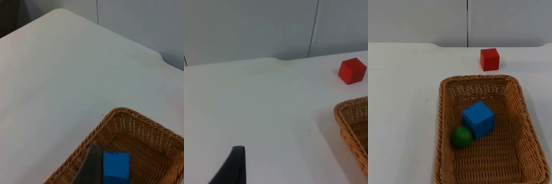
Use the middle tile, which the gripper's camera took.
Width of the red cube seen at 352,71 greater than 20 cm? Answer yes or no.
No
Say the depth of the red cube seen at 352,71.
62.8 cm
